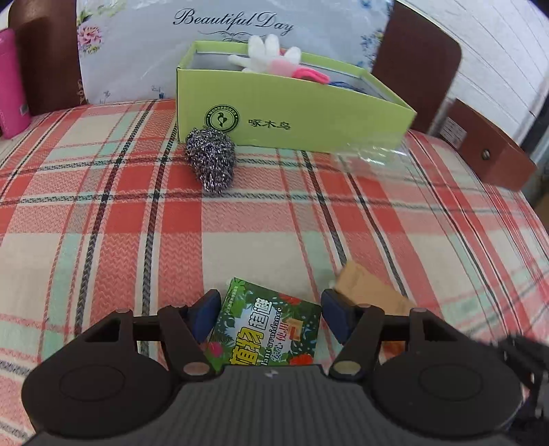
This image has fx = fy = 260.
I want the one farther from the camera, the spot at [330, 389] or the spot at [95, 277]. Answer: spot at [95, 277]
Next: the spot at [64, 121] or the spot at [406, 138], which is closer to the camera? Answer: spot at [64, 121]
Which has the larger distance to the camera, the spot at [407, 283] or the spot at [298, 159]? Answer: spot at [298, 159]
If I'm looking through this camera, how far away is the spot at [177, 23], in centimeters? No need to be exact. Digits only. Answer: 25
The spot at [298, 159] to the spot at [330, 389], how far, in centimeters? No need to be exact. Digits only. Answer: 26
